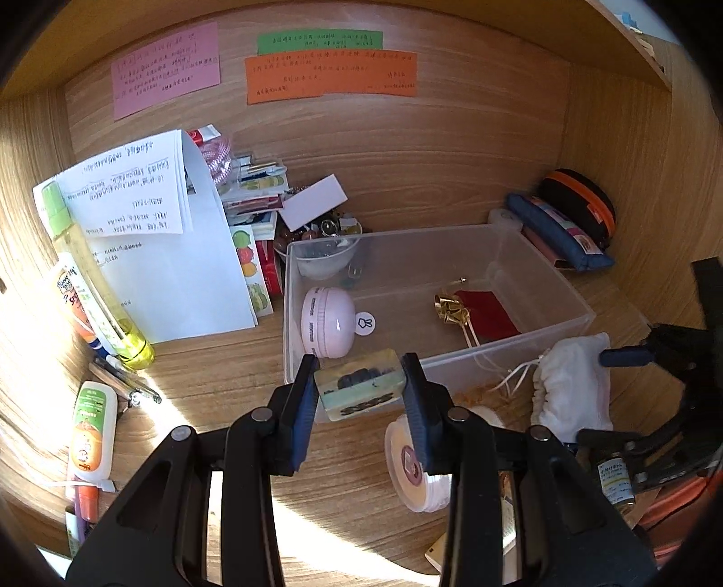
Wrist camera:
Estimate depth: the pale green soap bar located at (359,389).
10.1 centimetres
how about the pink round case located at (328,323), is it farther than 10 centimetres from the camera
Yes
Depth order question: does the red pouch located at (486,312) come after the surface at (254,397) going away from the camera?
Yes
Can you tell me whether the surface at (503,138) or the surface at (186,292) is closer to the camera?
The surface at (186,292)
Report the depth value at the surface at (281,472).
6.2 centimetres
